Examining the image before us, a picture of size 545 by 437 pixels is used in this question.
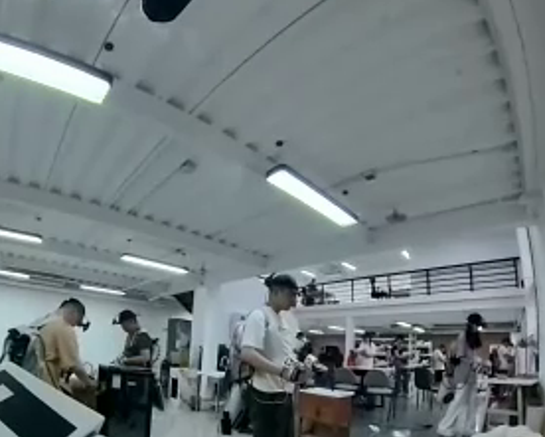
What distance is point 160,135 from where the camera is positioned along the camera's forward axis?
243.6 centimetres

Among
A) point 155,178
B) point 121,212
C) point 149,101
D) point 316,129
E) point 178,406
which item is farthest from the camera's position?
point 178,406

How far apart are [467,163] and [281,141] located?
168.3 cm

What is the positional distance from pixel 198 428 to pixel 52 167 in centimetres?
393.0

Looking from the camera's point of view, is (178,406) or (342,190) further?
(178,406)

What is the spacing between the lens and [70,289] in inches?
174.46

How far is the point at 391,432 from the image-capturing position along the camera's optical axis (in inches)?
122.99

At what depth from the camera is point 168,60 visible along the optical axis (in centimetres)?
180.1

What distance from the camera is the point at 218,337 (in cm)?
459.9

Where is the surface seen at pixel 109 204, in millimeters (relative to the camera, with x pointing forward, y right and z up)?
(3443, -1990, 263)

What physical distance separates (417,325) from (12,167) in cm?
673.4

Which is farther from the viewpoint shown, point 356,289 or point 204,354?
point 356,289

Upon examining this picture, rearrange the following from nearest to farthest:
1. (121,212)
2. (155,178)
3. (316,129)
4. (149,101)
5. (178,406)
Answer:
(149,101) → (316,129) → (155,178) → (121,212) → (178,406)

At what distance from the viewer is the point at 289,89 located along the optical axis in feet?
6.86

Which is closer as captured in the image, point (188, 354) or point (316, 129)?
point (316, 129)

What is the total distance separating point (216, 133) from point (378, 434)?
3798mm

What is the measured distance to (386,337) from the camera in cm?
521.4

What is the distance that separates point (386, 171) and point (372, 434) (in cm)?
311.6

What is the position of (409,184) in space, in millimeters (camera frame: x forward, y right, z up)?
(3094, 1388, 383)

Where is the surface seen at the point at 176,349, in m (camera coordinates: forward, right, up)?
(4.472, -1.597, -2.148)

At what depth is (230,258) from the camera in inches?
185.82

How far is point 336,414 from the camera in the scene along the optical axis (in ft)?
10.56

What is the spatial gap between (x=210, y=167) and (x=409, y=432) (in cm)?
401.6
